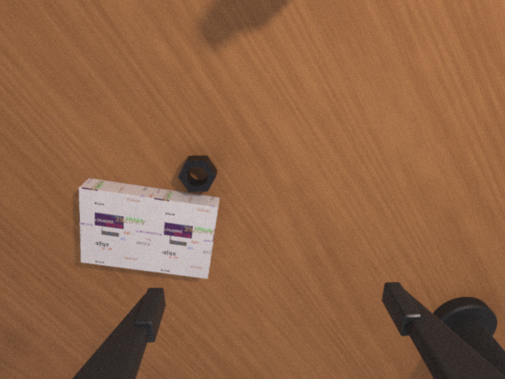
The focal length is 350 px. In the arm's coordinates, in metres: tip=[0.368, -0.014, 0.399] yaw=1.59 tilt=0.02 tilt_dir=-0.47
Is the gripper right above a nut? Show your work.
Nut: at (194, 182)
Spot straight below the gripper: (255, 117)
Error right in the picture ~ -0.074 m
Error up in the picture ~ -0.075 m
Picture right, in the arm's axes = (cos(yaw), sin(yaw)) = (cos(1.59), sin(1.59)) = (-0.019, 1.000)
Picture up, in the arm's axes = (-sin(yaw), cos(yaw)) = (-1.000, -0.019)
Move = error right * picture right + error up * picture up = -0.074 * (-0.019, 1.000) + (-0.075) * (-1.000, -0.019) = (0.076, -0.073) m
Target = tip + move = (0.368, -0.014) + (0.076, -0.073) = (0.444, -0.087) m
Length of the move = sqrt(0.076**2 + (-0.073)**2) = 0.105 m
Lined up (within 0.02 m)? 0.105 >= 0.02, so no
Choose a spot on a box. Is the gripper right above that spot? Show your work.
Box: at (146, 228)
Spot straight below the gripper: (255, 117)
Error right in the picture ~ -0.133 m
Error up in the picture ~ -0.124 m
Picture right, in the arm's axes = (cos(yaw), sin(yaw)) = (cos(1.59), sin(1.59)) = (-0.019, 1.000)
Picture up, in the arm's axes = (-sin(yaw), cos(yaw)) = (-1.000, -0.019)
Move = error right * picture right + error up * picture up = -0.133 * (-0.019, 1.000) + (-0.124) * (-1.000, -0.019) = (0.127, -0.131) m
Target = tip + move = (0.368, -0.014) + (0.127, -0.131) = (0.495, -0.145) m
Length of the move = sqrt(0.127**2 + (-0.131)**2) = 0.182 m
Lined up (within 0.02 m)? 0.182 >= 0.02, so no
